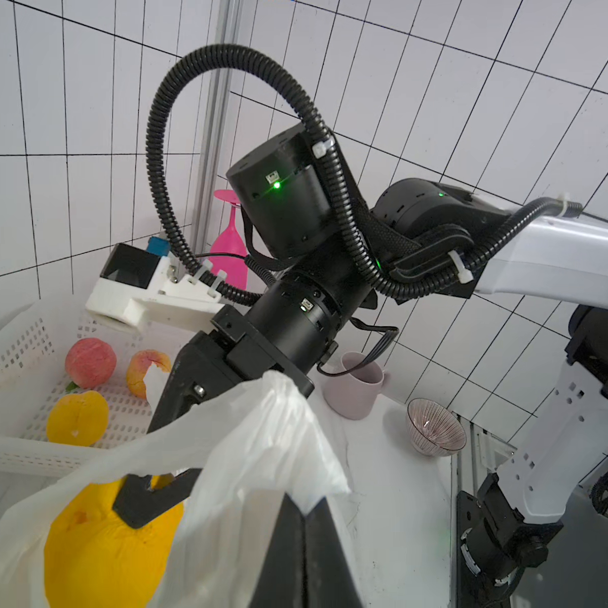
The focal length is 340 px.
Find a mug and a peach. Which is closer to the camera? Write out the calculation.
Mug: pixel (352, 391), depth ≈ 62.7 cm
Peach: pixel (91, 359), depth ≈ 51.0 cm
Depths: 51.0 < 62.7
Closer to the camera: peach
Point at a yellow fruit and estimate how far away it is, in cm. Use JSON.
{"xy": [78, 419], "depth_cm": 43.3}
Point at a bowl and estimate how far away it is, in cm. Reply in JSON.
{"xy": [446, 431], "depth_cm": 65.0}
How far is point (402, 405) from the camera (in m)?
0.734
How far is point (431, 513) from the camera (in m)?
0.545
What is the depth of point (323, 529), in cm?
7.5
